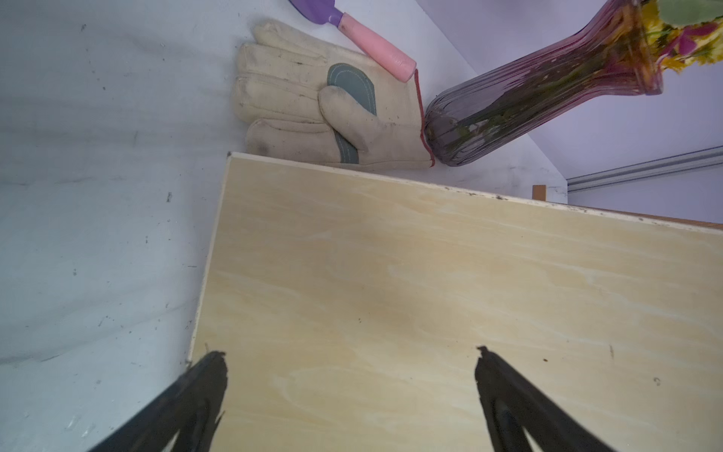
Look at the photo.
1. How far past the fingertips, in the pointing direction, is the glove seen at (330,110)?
The gripper's remaining advance to be level with the glove seen at (330,110) is 216 mm.
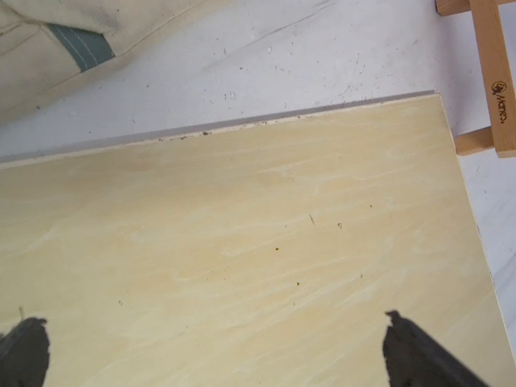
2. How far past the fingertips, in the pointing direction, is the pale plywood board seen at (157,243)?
The gripper's remaining advance to be level with the pale plywood board seen at (157,243) is 106 mm.
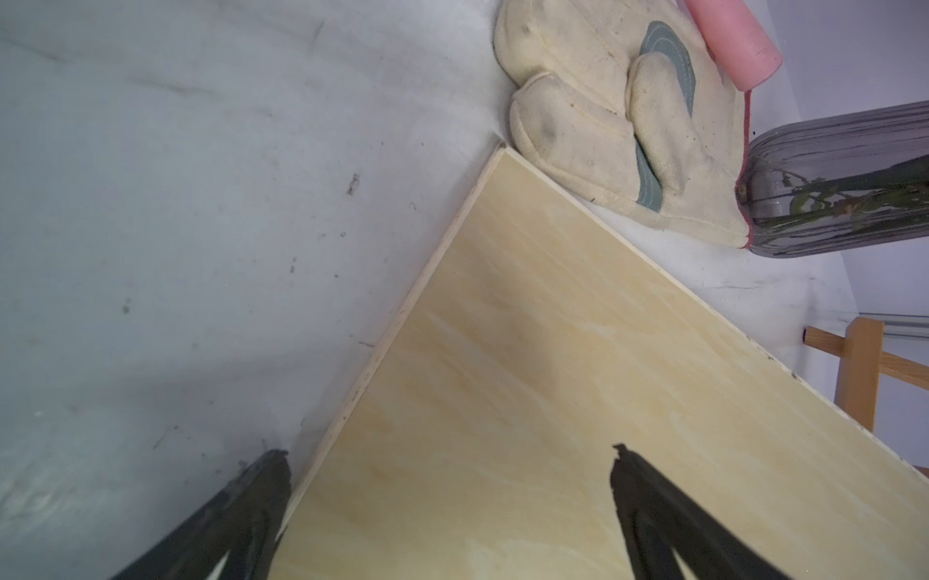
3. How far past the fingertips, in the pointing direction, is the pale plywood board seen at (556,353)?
The gripper's remaining advance to be level with the pale plywood board seen at (556,353) is 42 mm.
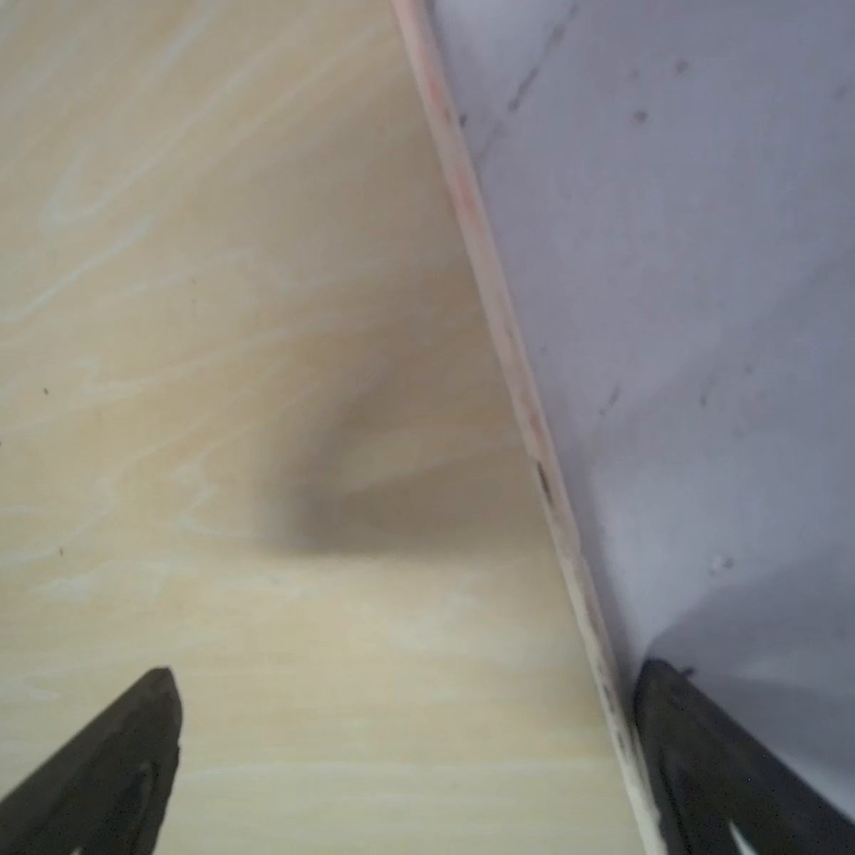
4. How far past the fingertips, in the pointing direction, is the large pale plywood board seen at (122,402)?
The gripper's remaining advance to be level with the large pale plywood board seen at (122,402) is 58 mm.
